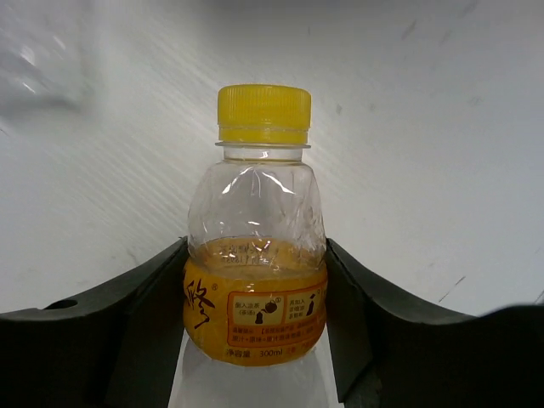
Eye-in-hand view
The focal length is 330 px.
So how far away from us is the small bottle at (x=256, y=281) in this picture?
around 10.3 cm
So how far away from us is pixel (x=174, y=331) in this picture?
around 11.4 cm
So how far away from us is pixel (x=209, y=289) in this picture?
around 10.5 cm
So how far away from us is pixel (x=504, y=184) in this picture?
around 22.0 cm
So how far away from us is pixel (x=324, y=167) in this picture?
around 21.2 cm
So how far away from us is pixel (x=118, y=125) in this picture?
around 20.2 cm
